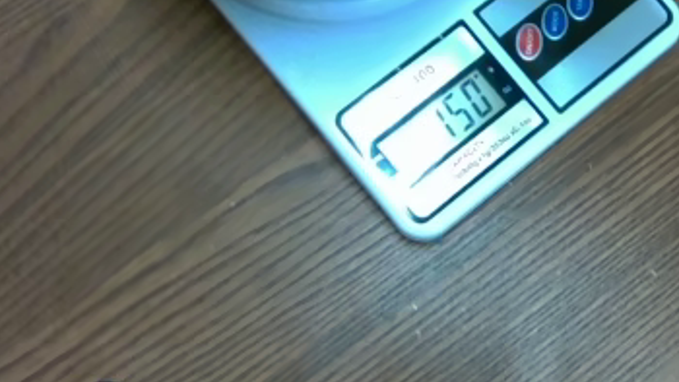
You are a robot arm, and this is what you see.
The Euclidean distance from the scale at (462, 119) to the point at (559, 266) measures 72 mm.
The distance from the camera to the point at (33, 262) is 282 mm.
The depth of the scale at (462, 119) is 250 mm.
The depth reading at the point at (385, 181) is 248 mm.
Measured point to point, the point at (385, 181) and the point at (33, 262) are 150 mm apart.
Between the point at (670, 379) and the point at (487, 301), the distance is 78 mm.
